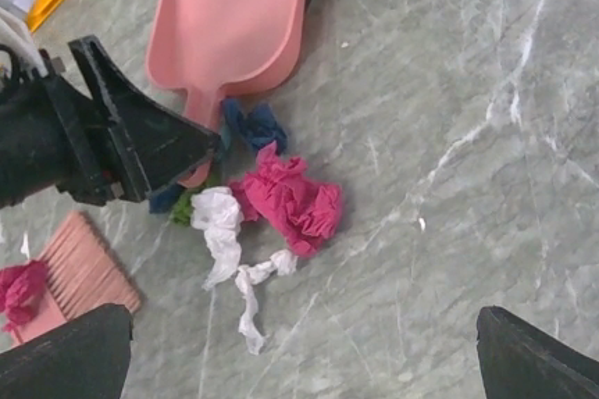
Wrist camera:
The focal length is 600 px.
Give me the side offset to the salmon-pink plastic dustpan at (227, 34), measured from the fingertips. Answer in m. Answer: left: 0.072 m
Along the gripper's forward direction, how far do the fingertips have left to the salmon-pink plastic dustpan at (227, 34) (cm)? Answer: about 35.7 cm
